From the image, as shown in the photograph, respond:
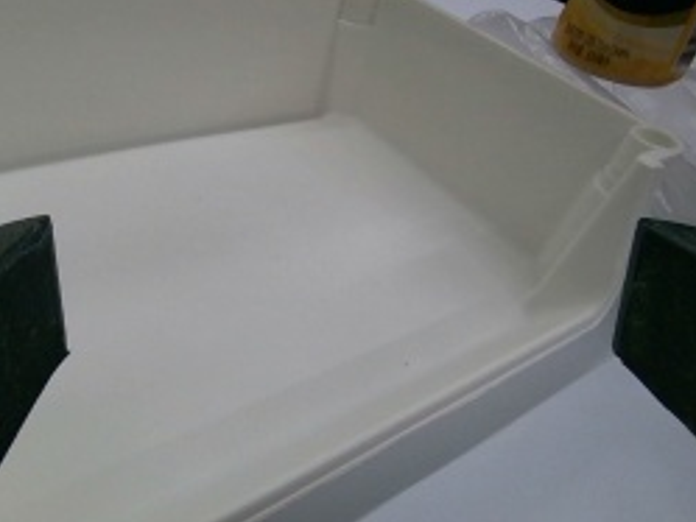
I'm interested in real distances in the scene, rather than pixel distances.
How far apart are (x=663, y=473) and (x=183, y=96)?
256mm

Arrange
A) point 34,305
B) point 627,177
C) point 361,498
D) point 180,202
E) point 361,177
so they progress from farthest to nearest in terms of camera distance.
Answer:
point 361,177 > point 180,202 > point 627,177 > point 361,498 > point 34,305

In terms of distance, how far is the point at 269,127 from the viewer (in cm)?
33.6

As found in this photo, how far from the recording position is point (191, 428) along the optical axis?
0.19 metres

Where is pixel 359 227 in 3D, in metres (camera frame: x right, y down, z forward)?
(0.004, -0.016, 0.285)

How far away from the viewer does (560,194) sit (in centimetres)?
27.3

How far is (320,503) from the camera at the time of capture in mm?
167

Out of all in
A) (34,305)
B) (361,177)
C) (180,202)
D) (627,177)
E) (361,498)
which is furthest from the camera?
(361,177)

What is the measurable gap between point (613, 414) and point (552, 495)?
49 mm

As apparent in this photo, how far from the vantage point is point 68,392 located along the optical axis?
0.601 feet

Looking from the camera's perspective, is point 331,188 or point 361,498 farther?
point 331,188

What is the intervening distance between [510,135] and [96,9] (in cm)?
19.4

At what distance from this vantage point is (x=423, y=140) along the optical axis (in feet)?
1.06

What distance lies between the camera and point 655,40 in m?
0.32

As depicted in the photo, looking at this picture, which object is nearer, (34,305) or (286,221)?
(34,305)

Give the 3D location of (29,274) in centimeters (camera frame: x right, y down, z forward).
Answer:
(-4.5, 0.2, 8.1)

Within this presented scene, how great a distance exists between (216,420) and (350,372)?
53 mm

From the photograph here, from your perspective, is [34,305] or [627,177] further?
[627,177]

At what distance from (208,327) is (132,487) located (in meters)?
0.07

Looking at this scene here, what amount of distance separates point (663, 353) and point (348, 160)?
9.64 inches

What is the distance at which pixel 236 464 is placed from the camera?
18.3cm

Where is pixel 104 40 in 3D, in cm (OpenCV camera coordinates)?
(-10.9, -9.9, 25.6)

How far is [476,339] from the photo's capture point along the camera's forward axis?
24.8 cm
